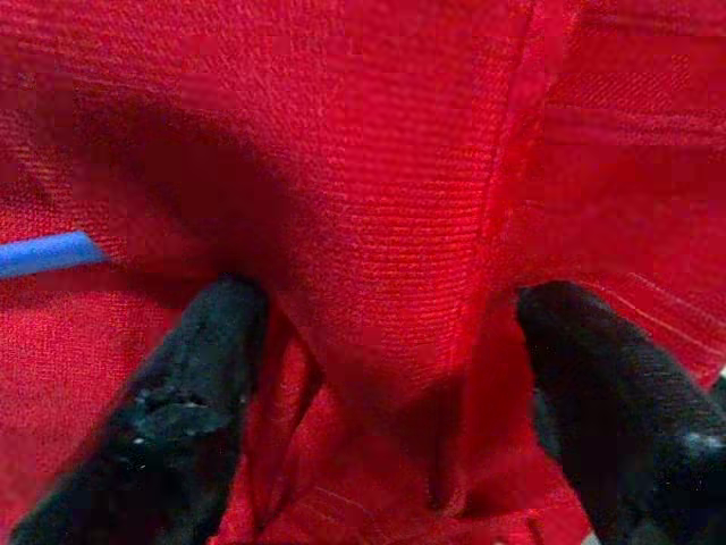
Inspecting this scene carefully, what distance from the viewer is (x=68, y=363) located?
0.335 feet

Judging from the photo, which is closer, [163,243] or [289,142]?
[289,142]

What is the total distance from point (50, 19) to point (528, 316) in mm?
89

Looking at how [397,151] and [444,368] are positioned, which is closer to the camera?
[397,151]

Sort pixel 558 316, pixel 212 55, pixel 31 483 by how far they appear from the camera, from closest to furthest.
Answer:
pixel 212 55
pixel 558 316
pixel 31 483

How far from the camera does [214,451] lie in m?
0.062

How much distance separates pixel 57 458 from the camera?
0.112 meters

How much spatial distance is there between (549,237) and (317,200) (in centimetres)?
5.4

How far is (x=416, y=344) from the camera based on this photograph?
0.277ft

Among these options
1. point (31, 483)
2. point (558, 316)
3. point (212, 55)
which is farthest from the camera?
point (31, 483)

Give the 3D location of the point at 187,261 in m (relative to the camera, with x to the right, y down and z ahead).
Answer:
(-0.035, -0.001, 0.089)

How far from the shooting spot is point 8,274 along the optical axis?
0.087 meters

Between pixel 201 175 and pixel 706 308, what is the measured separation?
11.2 cm

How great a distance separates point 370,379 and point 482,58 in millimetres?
60

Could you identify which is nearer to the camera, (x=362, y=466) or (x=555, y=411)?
(x=555, y=411)

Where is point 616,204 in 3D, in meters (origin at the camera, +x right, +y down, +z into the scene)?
(0.052, -0.013, 0.093)

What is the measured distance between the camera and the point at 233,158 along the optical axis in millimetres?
67

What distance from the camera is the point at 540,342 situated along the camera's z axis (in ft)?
0.280

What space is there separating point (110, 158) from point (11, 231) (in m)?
0.032

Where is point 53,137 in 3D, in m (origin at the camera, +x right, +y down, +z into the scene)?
(-0.047, -0.020, 0.068)

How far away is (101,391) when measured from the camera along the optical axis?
10.6cm

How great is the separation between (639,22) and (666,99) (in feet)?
0.053

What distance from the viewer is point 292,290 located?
0.084 metres
